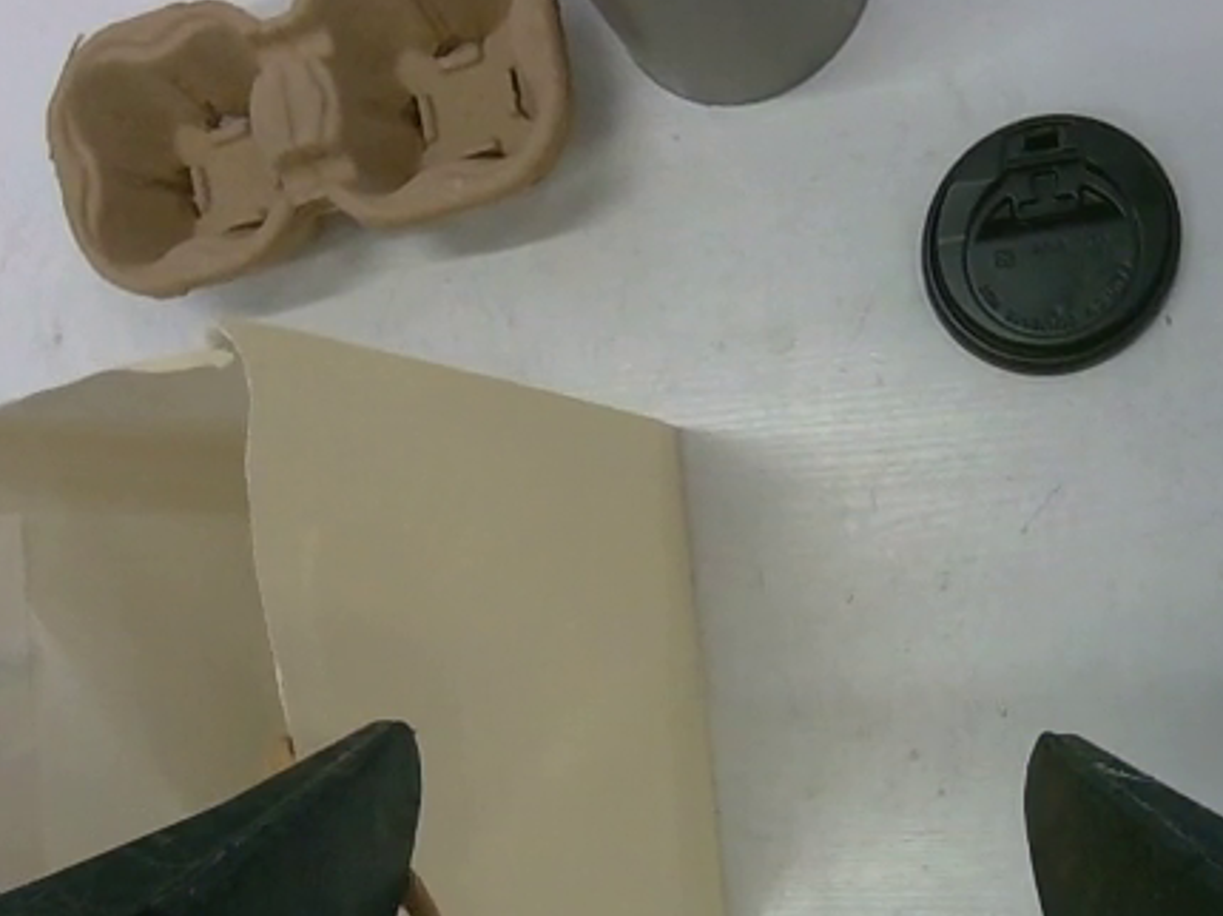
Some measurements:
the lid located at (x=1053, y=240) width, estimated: 8.7 centimeters
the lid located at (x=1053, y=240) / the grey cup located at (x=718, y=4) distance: 13.7 centimeters
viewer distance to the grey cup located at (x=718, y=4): 35.7 centimeters
